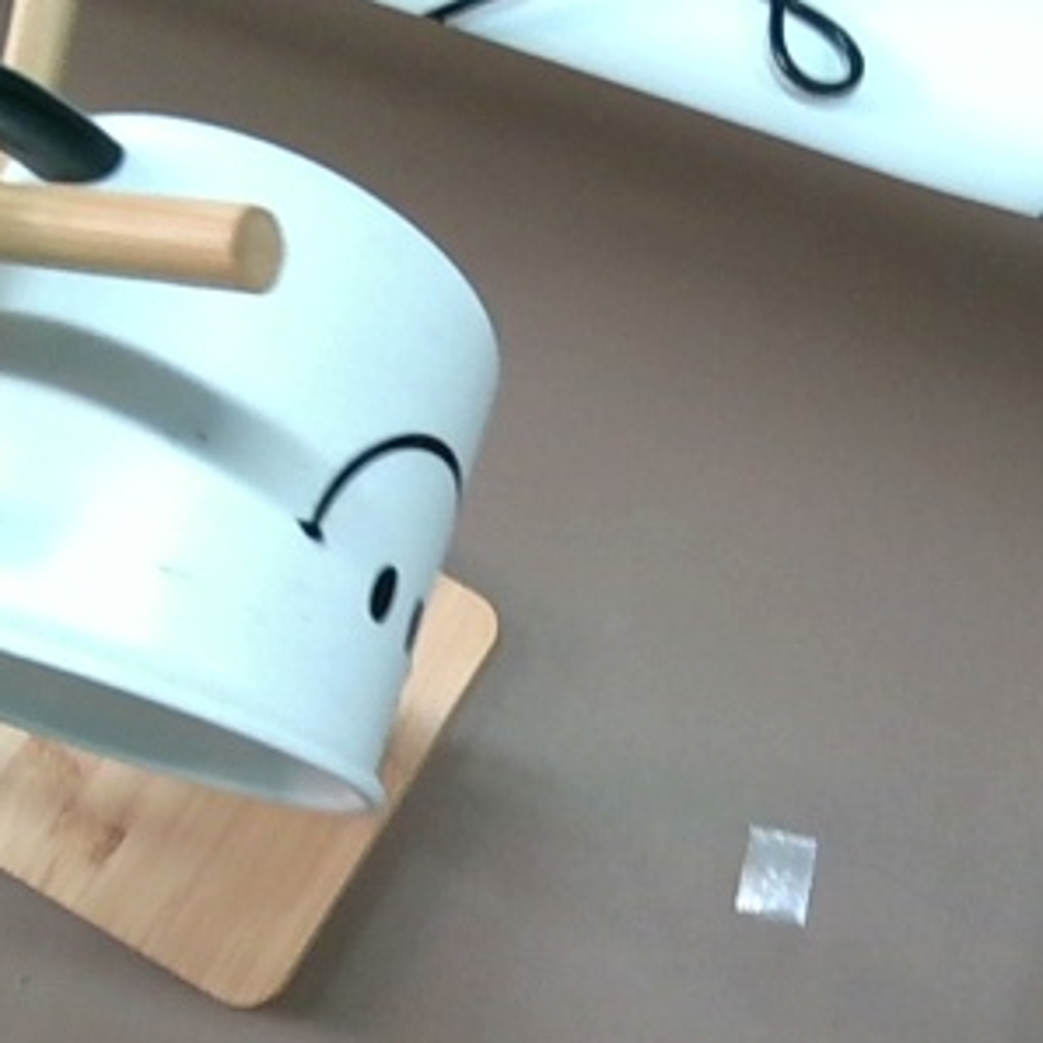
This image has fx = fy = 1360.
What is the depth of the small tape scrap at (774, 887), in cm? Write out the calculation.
True size ≈ 3.3 cm
Opposite edges: (767, 922), (788, 829)
Apparent size = √((788 - 767)² + (922 - 829)²) = 95 px
Distance from the camera = focal length × true size / apparent size = 1360 × 3.3 / 95 = 47.2 cm
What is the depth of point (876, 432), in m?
0.514
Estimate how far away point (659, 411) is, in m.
0.510
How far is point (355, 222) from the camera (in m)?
0.205
